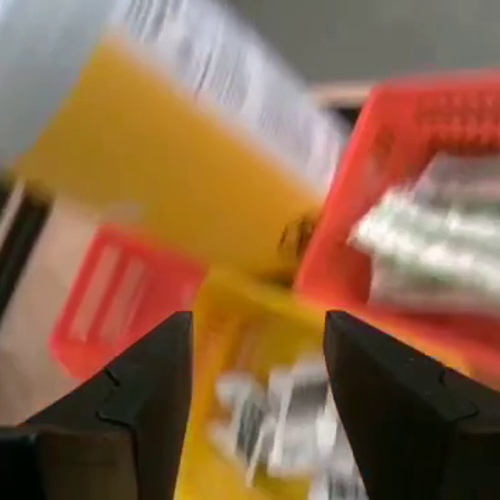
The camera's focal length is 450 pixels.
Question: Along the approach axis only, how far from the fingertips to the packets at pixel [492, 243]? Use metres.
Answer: 0.075 m

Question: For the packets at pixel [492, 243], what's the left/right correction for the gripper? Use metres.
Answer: right: 0.099 m

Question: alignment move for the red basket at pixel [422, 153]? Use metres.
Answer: right: 0.095 m, then up: 0.020 m

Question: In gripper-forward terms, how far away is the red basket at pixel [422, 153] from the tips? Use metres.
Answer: 0.143 m

